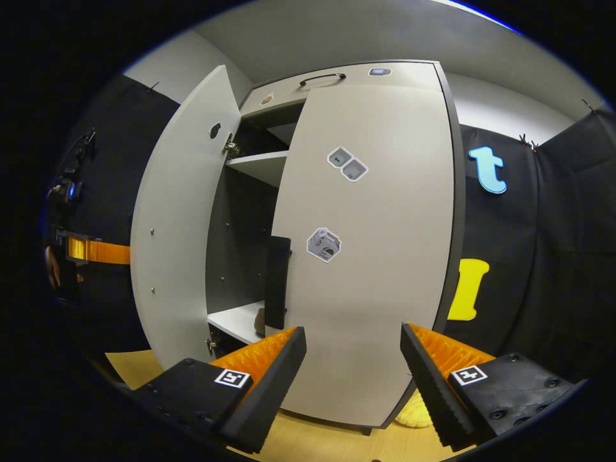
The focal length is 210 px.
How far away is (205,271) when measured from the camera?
1.523 feet

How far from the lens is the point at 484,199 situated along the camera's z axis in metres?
0.64

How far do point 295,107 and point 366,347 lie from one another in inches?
23.31

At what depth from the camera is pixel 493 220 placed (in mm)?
612

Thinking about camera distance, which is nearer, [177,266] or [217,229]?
[177,266]

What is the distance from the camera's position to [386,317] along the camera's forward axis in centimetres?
23.5

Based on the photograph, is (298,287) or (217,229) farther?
(217,229)

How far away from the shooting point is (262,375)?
0.08 meters

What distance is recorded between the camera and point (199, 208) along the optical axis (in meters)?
0.44

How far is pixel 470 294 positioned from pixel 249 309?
87.3cm

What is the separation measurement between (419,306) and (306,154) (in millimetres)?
310

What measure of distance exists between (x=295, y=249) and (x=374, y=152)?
0.20 m

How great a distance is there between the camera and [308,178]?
0.31 m

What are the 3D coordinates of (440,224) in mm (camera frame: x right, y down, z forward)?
(166, -10, 218)

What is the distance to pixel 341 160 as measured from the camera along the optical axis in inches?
11.27

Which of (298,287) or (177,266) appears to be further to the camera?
(177,266)

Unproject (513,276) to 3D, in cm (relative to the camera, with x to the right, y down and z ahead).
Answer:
(89.5, 23.1, 53.4)
